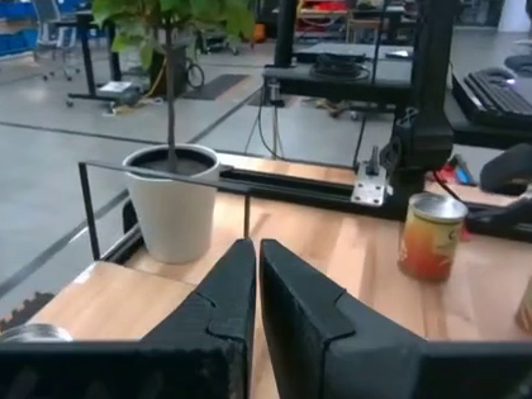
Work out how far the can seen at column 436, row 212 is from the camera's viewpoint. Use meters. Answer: 0.506 m.
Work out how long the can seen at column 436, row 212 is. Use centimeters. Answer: 11.2 cm.
